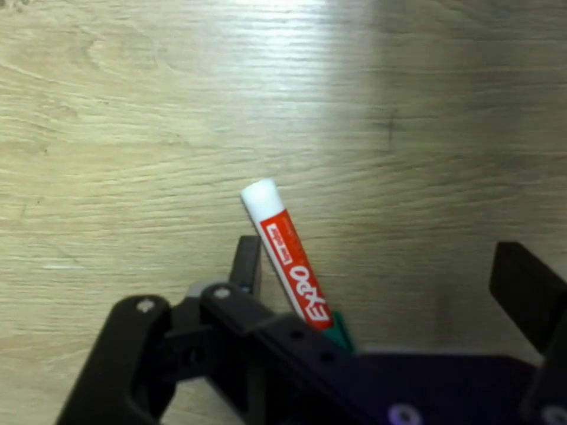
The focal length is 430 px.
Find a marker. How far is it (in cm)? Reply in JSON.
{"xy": [261, 198], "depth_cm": 22.5}
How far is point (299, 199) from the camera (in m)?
0.228
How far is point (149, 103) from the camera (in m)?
0.220
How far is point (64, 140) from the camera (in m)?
0.223
